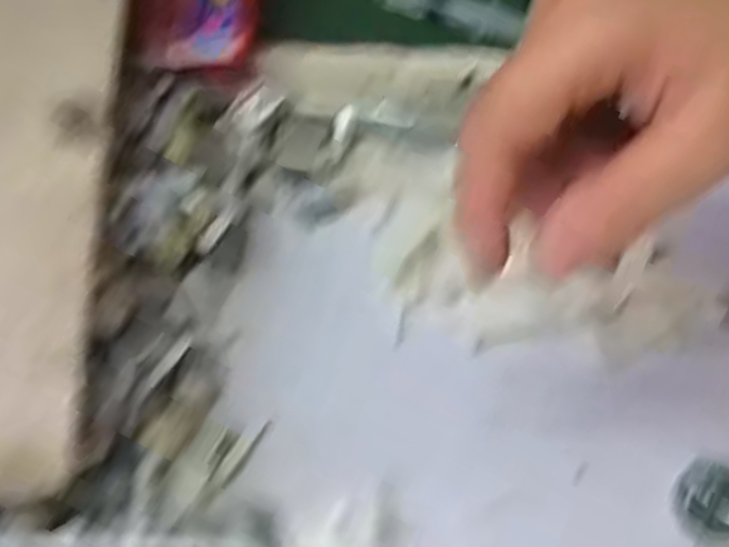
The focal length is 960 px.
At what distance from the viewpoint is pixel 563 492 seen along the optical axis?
0.394 m

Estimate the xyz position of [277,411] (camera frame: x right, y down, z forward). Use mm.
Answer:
(-37, 59, 429)

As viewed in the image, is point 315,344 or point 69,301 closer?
point 69,301

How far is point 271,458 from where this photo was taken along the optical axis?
0.417 metres

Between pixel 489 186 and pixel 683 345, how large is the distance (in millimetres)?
200

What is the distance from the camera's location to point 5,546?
1.238 feet

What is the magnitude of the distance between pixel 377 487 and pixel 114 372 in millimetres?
116

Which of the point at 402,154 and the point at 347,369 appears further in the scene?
the point at 402,154

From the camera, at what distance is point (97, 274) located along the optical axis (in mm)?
398

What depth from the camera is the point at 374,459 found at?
0.412 m

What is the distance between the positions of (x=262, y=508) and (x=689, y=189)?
0.234 meters

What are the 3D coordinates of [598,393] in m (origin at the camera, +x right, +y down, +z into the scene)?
(0.101, 0.052, 0.412)

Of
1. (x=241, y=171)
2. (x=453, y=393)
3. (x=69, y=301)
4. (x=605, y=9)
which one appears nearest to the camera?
(x=605, y=9)

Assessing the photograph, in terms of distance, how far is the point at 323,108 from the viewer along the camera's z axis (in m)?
0.496

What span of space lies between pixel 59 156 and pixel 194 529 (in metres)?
0.158

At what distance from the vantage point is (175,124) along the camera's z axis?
461 millimetres

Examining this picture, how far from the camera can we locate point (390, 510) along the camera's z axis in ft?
1.301

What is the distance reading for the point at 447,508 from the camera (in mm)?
395

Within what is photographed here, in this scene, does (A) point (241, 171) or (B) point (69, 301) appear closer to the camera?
(B) point (69, 301)

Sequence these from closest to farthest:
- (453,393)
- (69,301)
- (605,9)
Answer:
(605,9)
(69,301)
(453,393)

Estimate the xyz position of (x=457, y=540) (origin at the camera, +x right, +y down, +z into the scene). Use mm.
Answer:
(37, 103, 386)

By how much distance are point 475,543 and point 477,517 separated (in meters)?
0.010
